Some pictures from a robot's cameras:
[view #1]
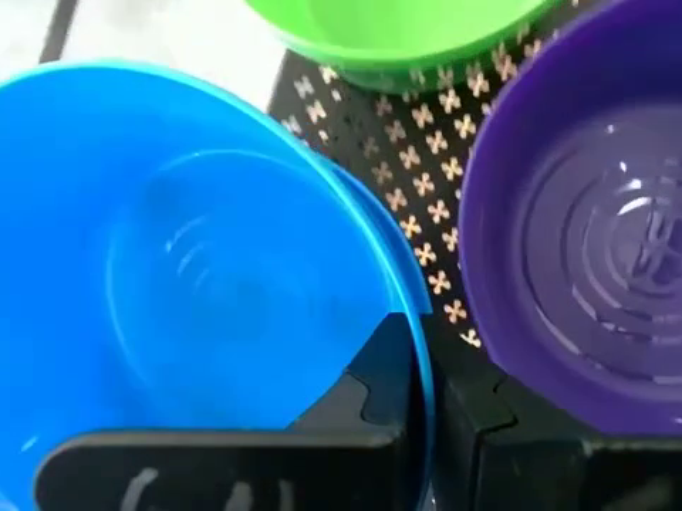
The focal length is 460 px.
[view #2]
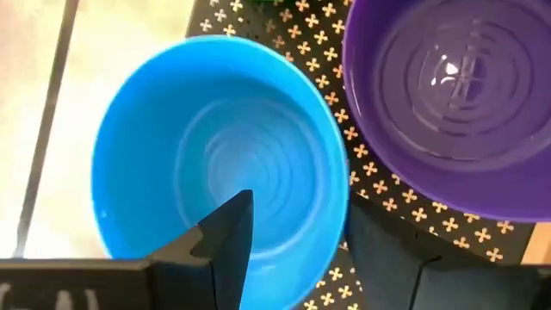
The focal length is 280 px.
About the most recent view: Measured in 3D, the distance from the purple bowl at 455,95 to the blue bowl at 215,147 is 12 centimetres.
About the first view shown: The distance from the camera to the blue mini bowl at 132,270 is 14 centimetres.
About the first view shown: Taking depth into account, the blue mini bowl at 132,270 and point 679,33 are 17 centimetres apart.
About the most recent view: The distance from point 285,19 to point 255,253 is 13 centimetres.
